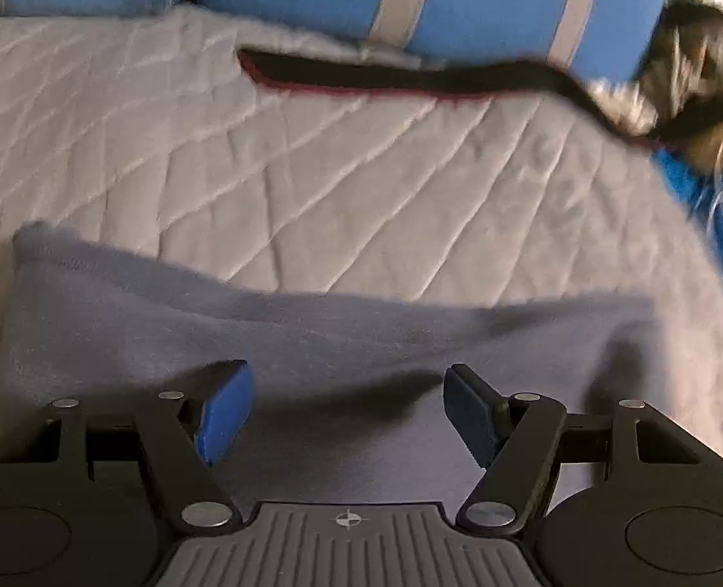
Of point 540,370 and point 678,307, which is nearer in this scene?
point 540,370

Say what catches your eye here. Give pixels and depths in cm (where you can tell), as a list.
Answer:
- black strap (383, 75): 40.6 cm
- pale quilted bed (156, 137): 26.6 cm
- grey-blue fleece garment (285, 331)

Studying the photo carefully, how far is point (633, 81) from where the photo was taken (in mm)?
552

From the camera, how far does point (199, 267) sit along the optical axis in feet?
0.762

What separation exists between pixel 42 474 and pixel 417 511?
0.200 feet

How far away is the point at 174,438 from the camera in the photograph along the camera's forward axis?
0.082m

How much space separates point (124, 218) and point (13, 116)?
0.434ft

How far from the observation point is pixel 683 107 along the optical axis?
0.529 meters

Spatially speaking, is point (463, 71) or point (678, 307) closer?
point (678, 307)

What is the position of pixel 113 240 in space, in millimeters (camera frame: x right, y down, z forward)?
(-122, -25, 214)

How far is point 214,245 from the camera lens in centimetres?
24.4

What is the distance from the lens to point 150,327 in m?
0.149

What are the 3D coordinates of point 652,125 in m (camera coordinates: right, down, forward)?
(0.406, -0.224, 0.546)

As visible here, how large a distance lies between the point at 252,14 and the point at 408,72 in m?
0.160

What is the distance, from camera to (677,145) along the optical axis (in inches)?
21.07

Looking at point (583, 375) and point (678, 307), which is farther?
point (678, 307)

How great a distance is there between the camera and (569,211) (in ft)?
1.280

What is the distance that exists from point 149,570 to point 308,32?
0.466m
